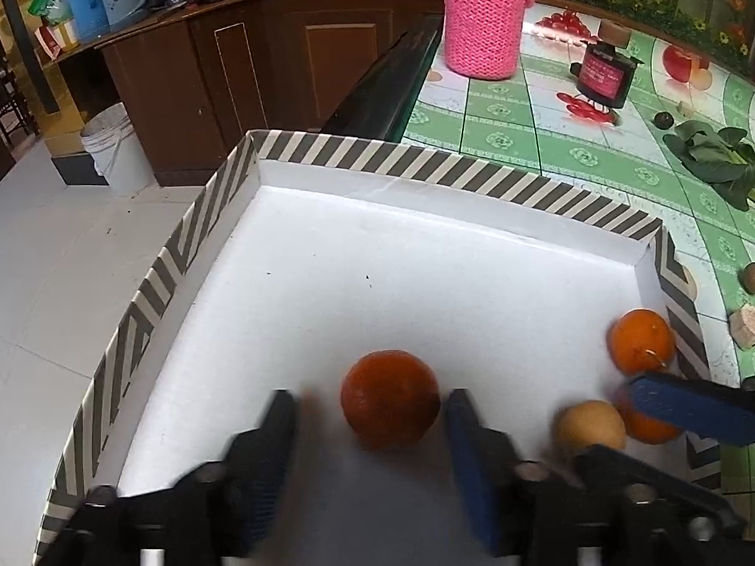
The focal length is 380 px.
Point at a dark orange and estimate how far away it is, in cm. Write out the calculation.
Pixel: (390, 399)
Edges: (340, 405), (440, 394)
Size in pixels = sqrt((440 - 340)^2 + (405 - 394)^2) = 101 px
Actual size: about 3.2 cm
Depth = focal length * actual size / size in pixels = 380 * 3.2 / 101 = 12.0 cm
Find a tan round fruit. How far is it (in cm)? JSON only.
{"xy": [590, 427], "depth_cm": 11.2}
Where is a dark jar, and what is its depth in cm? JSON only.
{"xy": [602, 74], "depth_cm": 27.6}
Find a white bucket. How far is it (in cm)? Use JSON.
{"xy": [116, 155], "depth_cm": 127.1}
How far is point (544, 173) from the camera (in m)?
0.231
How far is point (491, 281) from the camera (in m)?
0.169
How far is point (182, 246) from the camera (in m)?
0.138
